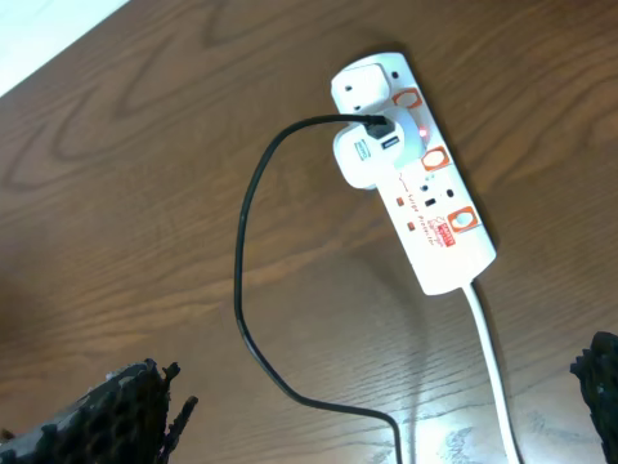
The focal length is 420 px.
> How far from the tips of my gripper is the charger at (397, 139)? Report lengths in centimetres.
24.5 centimetres.
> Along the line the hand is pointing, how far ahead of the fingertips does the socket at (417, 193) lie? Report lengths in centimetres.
25.4 centimetres.
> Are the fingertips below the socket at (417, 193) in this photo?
Yes.
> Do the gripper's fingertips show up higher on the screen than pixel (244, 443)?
Yes.
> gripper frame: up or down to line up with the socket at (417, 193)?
Down.
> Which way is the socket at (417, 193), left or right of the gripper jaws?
Right.
